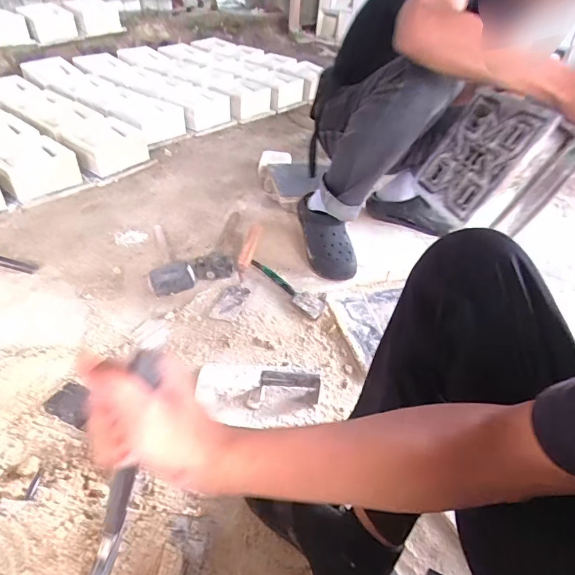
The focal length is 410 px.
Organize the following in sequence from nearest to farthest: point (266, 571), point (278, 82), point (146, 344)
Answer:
point (146, 344)
point (266, 571)
point (278, 82)

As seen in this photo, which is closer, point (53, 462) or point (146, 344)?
point (146, 344)

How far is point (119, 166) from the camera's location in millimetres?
1356

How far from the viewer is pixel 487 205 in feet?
2.385

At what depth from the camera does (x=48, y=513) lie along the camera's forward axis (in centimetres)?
48.0

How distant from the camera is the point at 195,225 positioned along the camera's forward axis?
115.4cm

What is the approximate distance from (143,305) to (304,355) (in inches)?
15.27

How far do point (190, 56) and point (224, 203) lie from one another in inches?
40.55

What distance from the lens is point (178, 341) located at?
0.856m

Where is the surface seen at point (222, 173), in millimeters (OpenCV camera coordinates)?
(-223, -393, 1419)

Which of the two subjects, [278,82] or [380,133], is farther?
[278,82]

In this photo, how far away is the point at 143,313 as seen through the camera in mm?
924

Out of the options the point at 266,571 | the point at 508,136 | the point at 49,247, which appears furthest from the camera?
the point at 49,247

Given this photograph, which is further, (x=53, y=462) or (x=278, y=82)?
(x=278, y=82)

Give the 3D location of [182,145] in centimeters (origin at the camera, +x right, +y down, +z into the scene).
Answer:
(-37.5, -50.7, 146.5)

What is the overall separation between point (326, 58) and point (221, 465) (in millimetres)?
2458

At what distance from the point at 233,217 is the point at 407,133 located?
49.4 cm

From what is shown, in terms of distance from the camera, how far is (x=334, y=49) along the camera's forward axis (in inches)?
91.55

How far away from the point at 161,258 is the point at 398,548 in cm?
81.0

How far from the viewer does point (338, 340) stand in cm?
87.2

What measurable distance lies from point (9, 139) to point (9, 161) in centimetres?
13.6

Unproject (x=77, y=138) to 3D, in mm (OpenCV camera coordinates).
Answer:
(-668, -476, 1310)

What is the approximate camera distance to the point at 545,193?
0.740m
